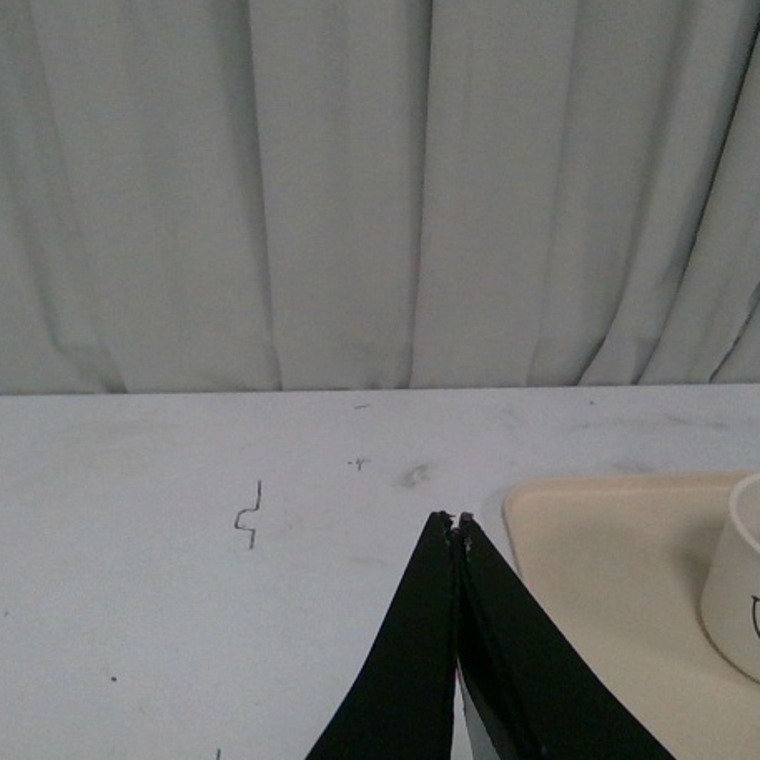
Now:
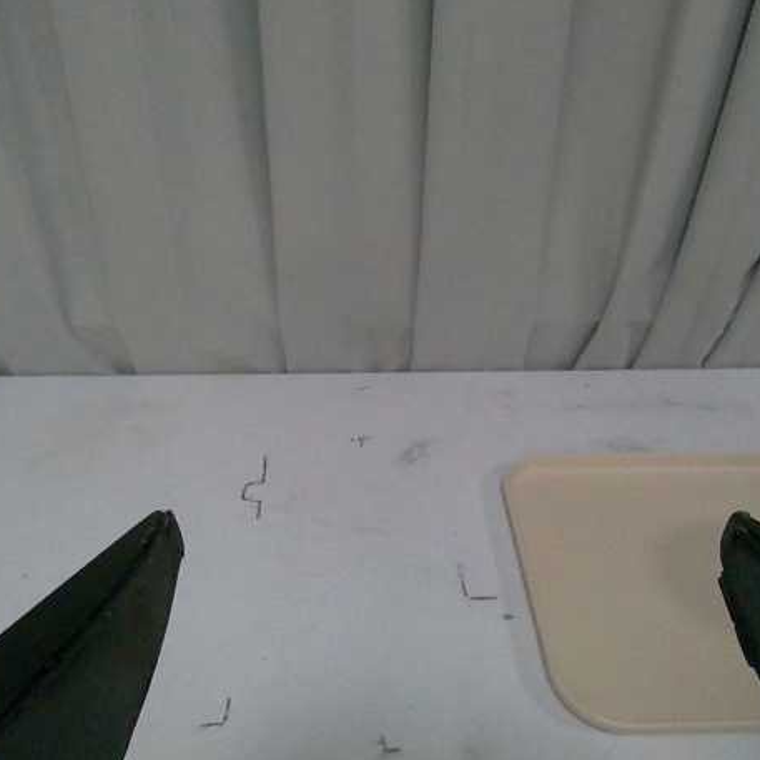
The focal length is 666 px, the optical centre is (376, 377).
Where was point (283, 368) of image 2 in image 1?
[278, 386]
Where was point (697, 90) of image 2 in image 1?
[707, 100]
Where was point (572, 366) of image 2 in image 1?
[577, 382]
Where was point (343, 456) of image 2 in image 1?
[340, 480]
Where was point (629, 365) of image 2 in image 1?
[635, 380]
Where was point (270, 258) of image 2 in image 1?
[263, 274]
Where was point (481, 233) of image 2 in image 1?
[482, 248]
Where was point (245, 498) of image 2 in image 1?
[238, 526]
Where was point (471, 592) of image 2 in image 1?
hidden
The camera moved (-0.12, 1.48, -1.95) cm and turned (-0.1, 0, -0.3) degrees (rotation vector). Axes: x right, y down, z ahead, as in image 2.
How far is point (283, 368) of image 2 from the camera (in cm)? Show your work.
In image 1: (278, 386)
Lens distortion: small
Without the rotation = (278, 386) rotated by (0.1, 0, 0.3) degrees = (278, 384)
Parallax in y = 384 − 368 = 16 px
Pixels from centre = 384 − 377 = 7 px
Depth = (focal length × move down − pixels from centre × move ahead) / parallax = (666 × 1.48 − 7 × (-1.95)) / 16 = (985.68 − (-13.65)) / 16 = 999.33 / 16 = 62.5 cm
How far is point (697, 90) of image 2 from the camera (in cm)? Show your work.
In image 1: (707, 100)
Lens distortion: small
Without the rotation = (707, 100) rotated by (0.1, 0, 0.3) degrees = (709, 100)
Parallax in x = 709 − 697 = 12 px
Pixels from centre = 709 − 376 = 333 px
Depth = (focal length × move right − pixels from centre × move ahead) / parallax = (666 × (-0.12) − 333 × (-1.95)) / 12 = (-79.92 − (-649.35)) / 12 = 569.43 / 12 = 47.5 cm
